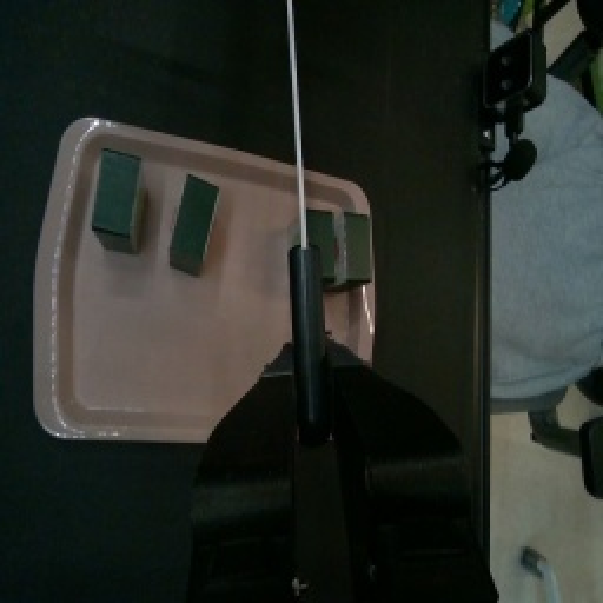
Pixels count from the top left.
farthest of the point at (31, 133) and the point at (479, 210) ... The point at (479, 210)
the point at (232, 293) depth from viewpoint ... 24.7 centimetres
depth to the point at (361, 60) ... 28.7 centimetres
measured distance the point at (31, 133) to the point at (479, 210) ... 32.8 centimetres
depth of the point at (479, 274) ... 31.3 centimetres
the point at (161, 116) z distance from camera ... 24.0 centimetres
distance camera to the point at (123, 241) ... 20.6 centimetres
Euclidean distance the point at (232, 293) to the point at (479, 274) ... 20.9 centimetres
